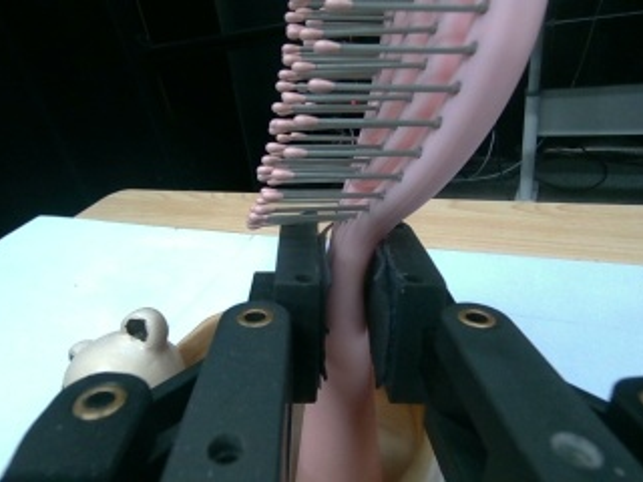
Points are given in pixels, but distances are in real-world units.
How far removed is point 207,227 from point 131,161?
3.573 feet

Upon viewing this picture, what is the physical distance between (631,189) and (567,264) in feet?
5.307

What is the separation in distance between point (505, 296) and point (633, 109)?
142.3 cm

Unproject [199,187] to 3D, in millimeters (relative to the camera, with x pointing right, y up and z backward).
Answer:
(-404, 176, -1436)

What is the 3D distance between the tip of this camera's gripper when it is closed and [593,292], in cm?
16.5

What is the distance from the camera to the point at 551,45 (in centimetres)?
130.9

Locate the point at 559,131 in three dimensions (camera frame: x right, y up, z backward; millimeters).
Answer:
(761, 351, -1417)

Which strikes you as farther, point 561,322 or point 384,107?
point 561,322

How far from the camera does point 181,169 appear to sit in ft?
4.491

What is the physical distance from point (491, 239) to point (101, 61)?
1.244 metres

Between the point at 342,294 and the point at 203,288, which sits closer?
the point at 342,294

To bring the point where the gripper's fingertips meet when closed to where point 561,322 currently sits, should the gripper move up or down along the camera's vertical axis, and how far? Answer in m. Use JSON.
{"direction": "down", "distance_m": 0.031}

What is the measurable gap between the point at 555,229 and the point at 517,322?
11.6 centimetres

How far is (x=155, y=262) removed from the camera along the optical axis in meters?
0.321

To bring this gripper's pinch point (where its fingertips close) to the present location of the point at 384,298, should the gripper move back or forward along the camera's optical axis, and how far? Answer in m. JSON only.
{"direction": "back", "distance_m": 0.030}

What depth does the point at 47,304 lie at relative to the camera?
0.984ft

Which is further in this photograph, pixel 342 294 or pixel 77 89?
pixel 77 89

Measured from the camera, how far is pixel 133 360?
79mm

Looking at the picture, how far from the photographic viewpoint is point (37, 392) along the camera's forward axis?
228 millimetres

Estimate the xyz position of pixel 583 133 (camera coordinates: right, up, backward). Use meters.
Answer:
(0.825, 0.339, -1.396)

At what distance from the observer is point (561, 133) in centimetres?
141.7

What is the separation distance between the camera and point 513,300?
222mm

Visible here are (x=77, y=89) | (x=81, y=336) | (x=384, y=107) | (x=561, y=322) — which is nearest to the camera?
(x=384, y=107)

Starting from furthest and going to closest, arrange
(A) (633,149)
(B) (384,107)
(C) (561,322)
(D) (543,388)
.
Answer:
(A) (633,149)
(C) (561,322)
(B) (384,107)
(D) (543,388)

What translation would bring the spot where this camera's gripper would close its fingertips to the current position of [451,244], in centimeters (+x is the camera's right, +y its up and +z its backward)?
(8.2, 0.4, -18.3)

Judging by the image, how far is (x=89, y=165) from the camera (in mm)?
1217
